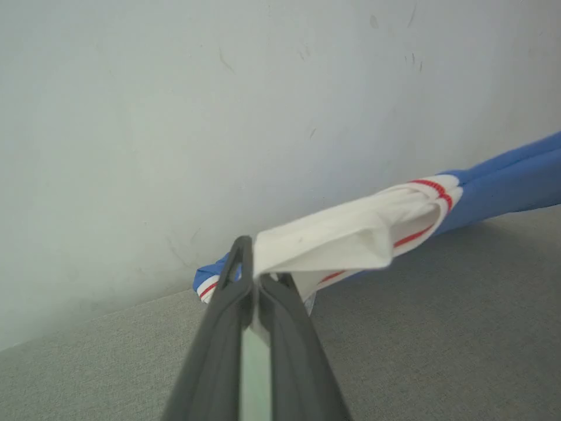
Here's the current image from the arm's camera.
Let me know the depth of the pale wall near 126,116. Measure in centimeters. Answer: 31 cm.
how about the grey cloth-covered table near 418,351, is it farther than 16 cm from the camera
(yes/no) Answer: Yes.
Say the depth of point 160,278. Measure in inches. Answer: 18 in.
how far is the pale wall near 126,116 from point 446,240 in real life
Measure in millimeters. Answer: 423 mm.
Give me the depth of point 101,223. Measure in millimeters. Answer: 381 mm.
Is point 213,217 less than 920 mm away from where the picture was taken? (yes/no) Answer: Yes.
